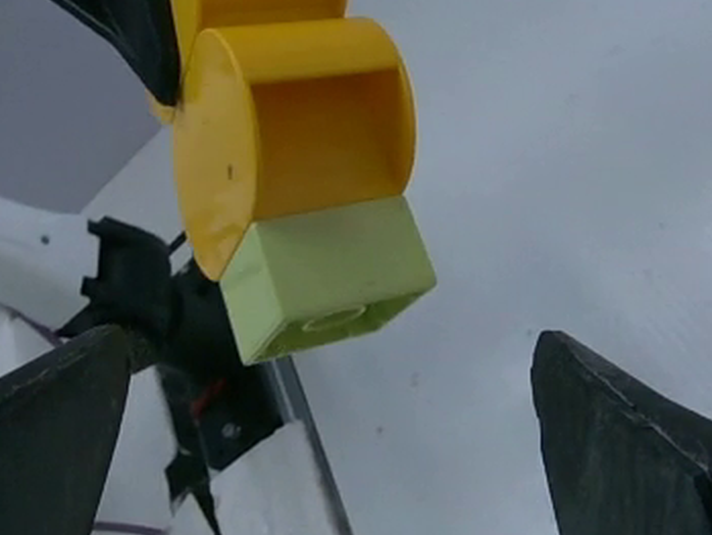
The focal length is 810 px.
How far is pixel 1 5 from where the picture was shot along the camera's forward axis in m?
0.699

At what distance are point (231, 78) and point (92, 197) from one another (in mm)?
786

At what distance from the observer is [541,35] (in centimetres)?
56.5

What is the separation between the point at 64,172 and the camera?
845 millimetres

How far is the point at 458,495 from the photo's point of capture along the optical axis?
47.4 cm

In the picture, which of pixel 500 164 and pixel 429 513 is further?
pixel 500 164

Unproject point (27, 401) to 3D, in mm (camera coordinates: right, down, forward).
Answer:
(-43, 18, 105)

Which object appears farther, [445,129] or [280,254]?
[445,129]

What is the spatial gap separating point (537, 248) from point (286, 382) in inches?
8.39

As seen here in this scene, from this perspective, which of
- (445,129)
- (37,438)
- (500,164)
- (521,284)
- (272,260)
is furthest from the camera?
(445,129)

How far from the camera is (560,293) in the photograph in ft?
1.574

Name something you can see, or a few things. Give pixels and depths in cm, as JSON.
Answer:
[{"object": "green lego", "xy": [325, 280], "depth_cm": 14.4}]

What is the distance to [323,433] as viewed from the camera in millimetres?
559

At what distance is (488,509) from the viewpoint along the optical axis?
45.7cm

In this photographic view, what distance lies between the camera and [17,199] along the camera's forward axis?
846 millimetres

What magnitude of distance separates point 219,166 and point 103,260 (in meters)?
0.413

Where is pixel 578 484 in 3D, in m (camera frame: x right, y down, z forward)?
(0.032, 0.031, 0.117)

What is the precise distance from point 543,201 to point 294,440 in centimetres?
23.7
